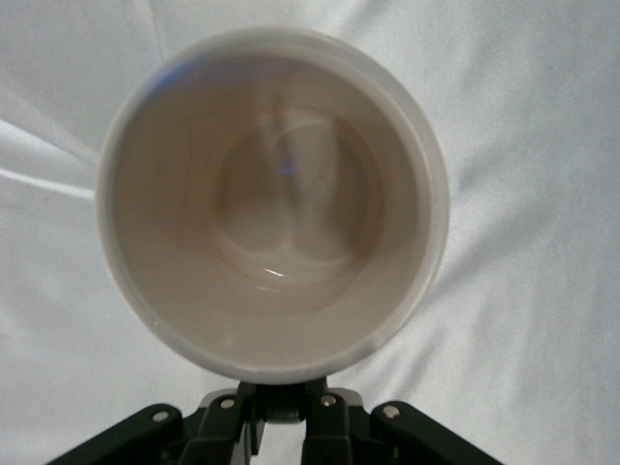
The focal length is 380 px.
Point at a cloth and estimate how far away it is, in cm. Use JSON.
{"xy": [507, 353], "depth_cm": 21.5}
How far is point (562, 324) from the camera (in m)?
0.215
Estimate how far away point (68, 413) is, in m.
0.209
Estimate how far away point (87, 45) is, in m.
0.195
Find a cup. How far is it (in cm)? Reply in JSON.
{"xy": [272, 184], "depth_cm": 17.6}
